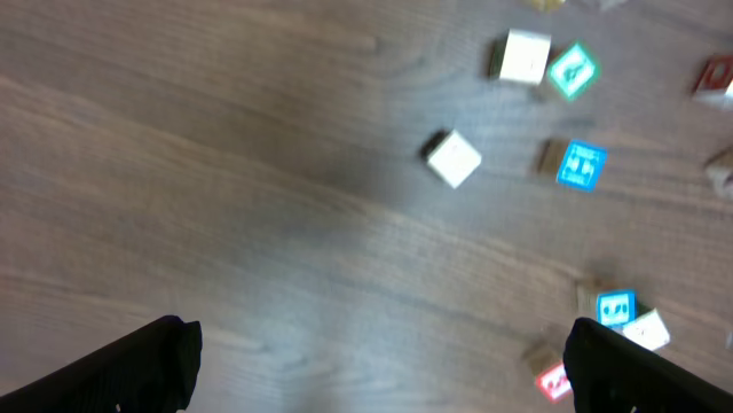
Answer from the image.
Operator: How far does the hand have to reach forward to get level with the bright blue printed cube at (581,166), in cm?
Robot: 19.1 cm
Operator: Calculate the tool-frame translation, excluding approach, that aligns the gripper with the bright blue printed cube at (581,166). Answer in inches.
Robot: right: 6.3 in, down: 0.9 in
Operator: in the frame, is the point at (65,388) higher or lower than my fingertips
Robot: lower
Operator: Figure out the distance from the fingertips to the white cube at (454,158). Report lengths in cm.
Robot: 20.5 cm
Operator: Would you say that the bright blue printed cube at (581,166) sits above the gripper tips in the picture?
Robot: yes
